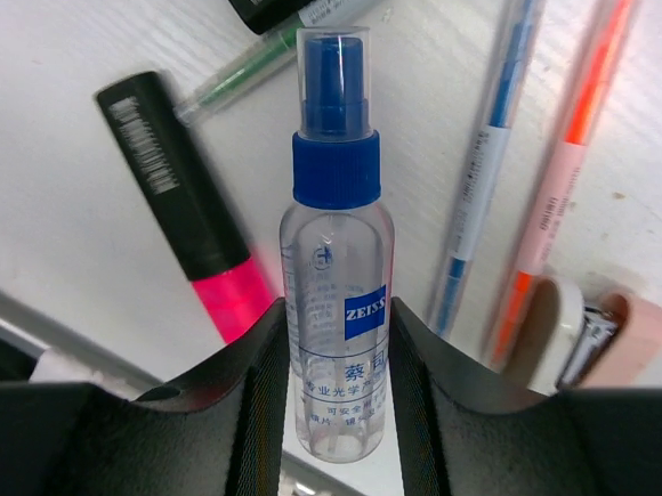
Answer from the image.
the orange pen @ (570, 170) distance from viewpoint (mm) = 146
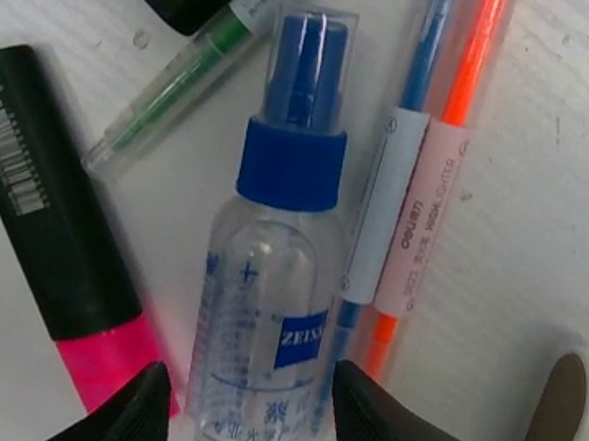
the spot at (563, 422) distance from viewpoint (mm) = 155
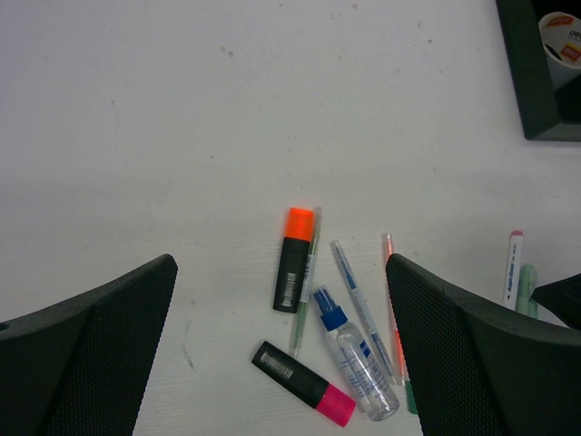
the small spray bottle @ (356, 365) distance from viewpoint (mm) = 321
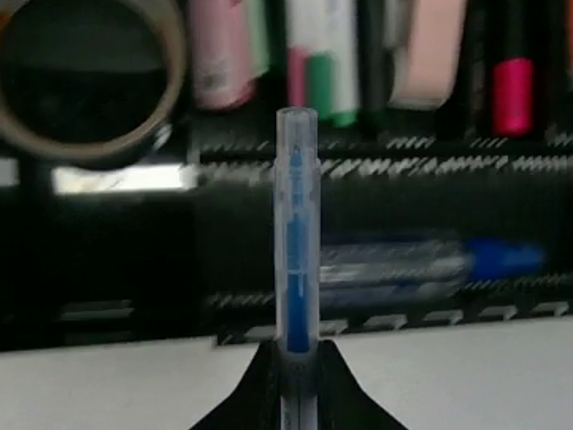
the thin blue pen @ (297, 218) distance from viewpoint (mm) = 128
